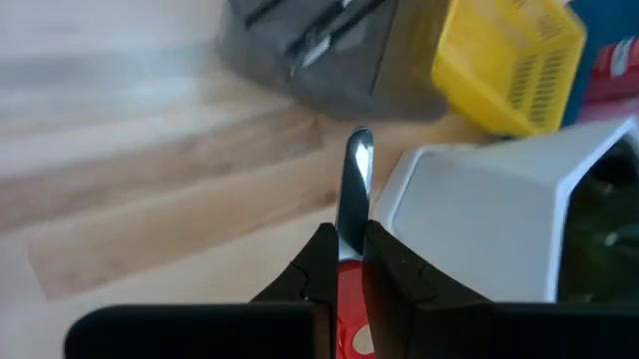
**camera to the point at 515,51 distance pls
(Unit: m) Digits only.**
0.323

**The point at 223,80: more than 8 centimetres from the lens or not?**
yes

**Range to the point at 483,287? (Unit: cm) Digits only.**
17.5

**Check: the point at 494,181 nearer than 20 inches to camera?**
yes

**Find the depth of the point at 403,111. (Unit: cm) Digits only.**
27.6

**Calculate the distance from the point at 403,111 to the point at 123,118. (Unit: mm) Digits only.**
208

